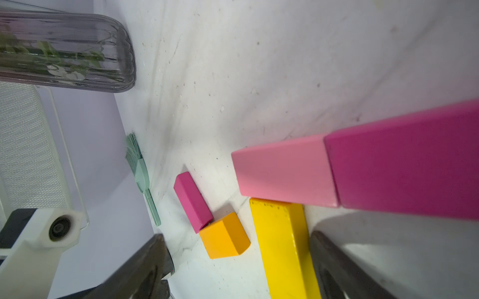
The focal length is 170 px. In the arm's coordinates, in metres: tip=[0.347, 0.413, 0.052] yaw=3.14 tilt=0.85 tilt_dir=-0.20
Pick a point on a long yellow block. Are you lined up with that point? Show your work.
Long yellow block: pixel (282, 246)
Where the gripper would land if it went straight down: (259, 224)
Error right in the image ≈ 0.017 m
Error up in the image ≈ -0.003 m
Image right, in the arm's axes = (cos(yaw), sin(yaw)) = (cos(3.14), sin(3.14)) = (-1.000, 0.002)
Image up, in the arm's axes = (-sin(yaw), cos(yaw)) = (-0.002, -1.000)
Move = error right × image right + error up × image up = 0.017 × (-1.000, 0.002) + (-0.003) × (-0.002, -1.000) = (-0.017, 0.003) m
New position = tip + move = (0.347, 0.413) + (-0.017, 0.003) = (0.330, 0.416) m
Length of the move = √((-0.017)² + 0.003²) = 0.017 m
Lined up (within 0.02 m)? 0.017 < 0.02, so yes
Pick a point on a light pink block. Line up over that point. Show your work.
Light pink block: pixel (282, 173)
Where the gripper would land if it went straight down: (259, 224)
Error right in the image ≈ 0.014 m
Error up in the image ≈ 0.039 m
Image right, in the arm's axes = (cos(yaw), sin(yaw)) = (cos(3.14), sin(3.14)) = (-1.000, 0.002)
Image up, in the arm's axes = (-sin(yaw), cos(yaw)) = (-0.002, -1.000)
Move = error right × image right + error up × image up = 0.014 × (-1.000, 0.002) + 0.039 × (-0.002, -1.000) = (-0.014, -0.039) m
New position = tip + move = (0.347, 0.413) + (-0.014, -0.039) = (0.333, 0.374) m
Length of the move = √((-0.014)² + (-0.039)²) = 0.041 m
Already lined up (within 0.02 m)? 0.041 ≥ 0.02, so no
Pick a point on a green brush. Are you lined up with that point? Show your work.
Green brush: pixel (141, 171)
Where the gripper would land if it went straight down: (259, 224)
Error right in the image ≈ -0.325 m
Error up in the image ≈ -0.083 m, after correcting for the viewing angle (in raw pixels, the point is above the landing spot)
Image right, in the arm's axes = (cos(yaw), sin(yaw)) = (cos(3.14), sin(3.14)) = (-1.000, 0.002)
Image up, in the arm's axes = (-sin(yaw), cos(yaw)) = (-0.002, -1.000)
Move = error right × image right + error up × image up = -0.325 × (-1.000, 0.002) + (-0.083) × (-0.002, -1.000) = (0.325, 0.082) m
New position = tip + move = (0.347, 0.413) + (0.325, 0.082) = (0.672, 0.495) m
Length of the move = √(0.325² + 0.082²) = 0.335 m
Lined up (within 0.02 m)? 0.335 ≥ 0.02, so no
